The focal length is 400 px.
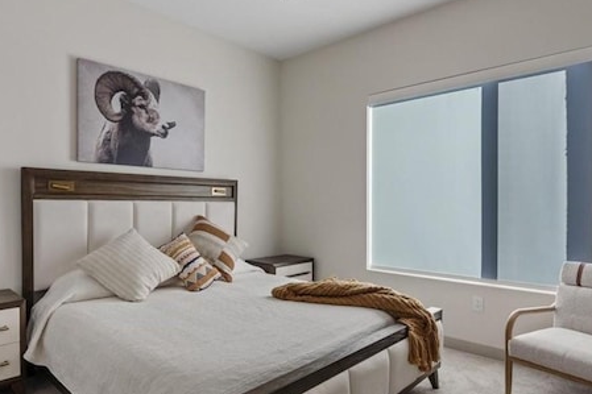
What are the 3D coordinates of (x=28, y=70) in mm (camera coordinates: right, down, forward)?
(-1921, -904, 2804)

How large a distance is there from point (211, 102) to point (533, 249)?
10.4 feet

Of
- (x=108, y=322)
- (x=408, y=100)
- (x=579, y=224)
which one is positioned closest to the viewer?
(x=108, y=322)

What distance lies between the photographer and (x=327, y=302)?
2545 millimetres

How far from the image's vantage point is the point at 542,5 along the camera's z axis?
10.4ft

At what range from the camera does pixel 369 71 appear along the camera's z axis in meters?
4.13

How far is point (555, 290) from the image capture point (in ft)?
10.3

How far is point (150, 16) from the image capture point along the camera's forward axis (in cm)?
358

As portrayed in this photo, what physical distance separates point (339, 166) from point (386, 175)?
1.65 feet

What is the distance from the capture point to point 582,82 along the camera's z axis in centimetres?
313

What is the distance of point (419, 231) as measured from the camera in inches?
155

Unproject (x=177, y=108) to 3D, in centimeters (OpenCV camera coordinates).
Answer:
(-111, -82, 373)

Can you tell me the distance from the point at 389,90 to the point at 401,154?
63cm

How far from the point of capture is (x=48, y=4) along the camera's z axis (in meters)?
2.93

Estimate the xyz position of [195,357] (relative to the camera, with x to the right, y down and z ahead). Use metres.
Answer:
(-0.42, 0.67, 1.61)

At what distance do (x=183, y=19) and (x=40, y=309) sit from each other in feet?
9.10

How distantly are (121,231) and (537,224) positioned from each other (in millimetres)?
3297

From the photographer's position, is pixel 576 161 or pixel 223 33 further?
pixel 223 33

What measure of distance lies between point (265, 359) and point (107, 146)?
7.78ft

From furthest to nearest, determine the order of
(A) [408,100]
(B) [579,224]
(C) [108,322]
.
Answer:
(A) [408,100] → (B) [579,224] → (C) [108,322]

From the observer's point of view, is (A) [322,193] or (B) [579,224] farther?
(A) [322,193]

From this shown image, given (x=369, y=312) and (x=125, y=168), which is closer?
(x=369, y=312)

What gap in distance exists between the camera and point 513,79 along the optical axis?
3.43 m
